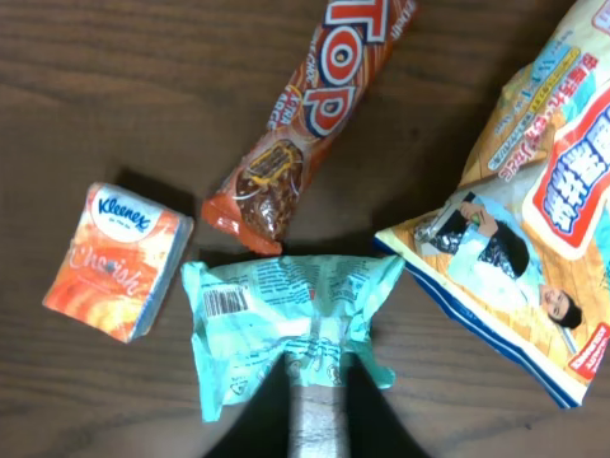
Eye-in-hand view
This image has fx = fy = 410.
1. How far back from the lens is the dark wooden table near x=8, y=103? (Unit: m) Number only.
0.253
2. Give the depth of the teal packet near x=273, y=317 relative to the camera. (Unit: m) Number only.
0.209
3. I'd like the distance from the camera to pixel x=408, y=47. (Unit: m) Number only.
0.240
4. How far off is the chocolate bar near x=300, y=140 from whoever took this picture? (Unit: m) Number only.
0.219
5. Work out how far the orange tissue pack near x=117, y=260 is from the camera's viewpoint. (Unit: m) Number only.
0.216
